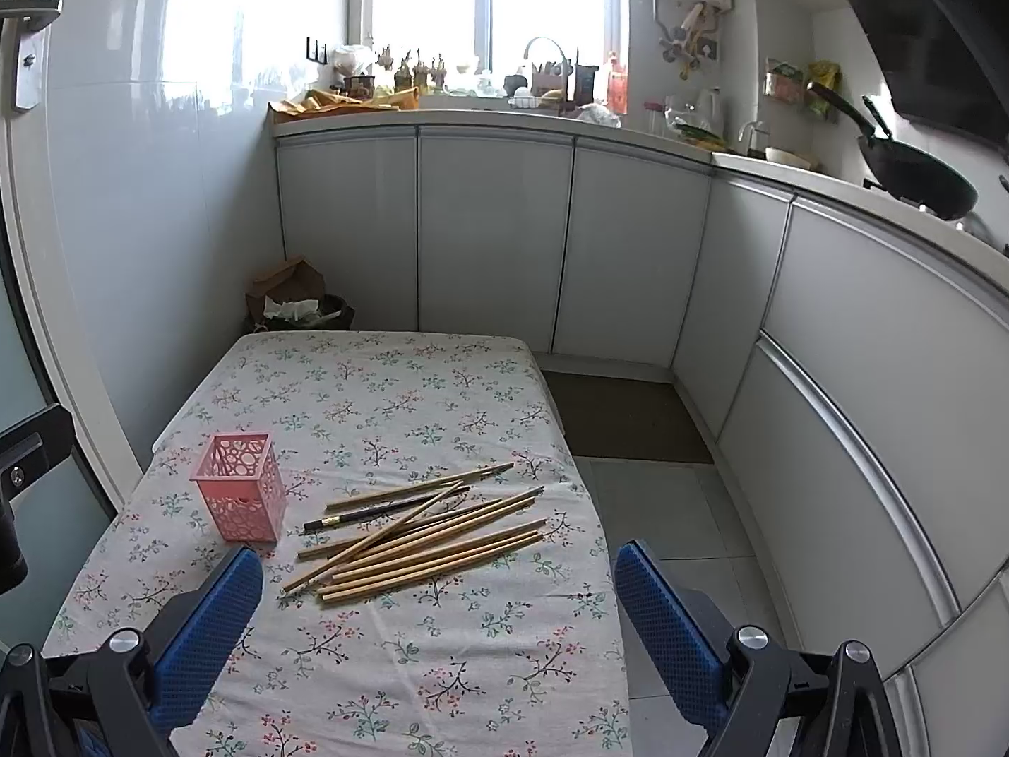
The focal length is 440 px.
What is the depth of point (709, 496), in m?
0.916
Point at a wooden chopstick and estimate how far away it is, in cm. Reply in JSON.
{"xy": [492, 468], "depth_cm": 54.5}
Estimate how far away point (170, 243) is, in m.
0.663
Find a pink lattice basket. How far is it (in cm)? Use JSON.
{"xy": [237, 478], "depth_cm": 38.5}
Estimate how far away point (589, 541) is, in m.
0.448
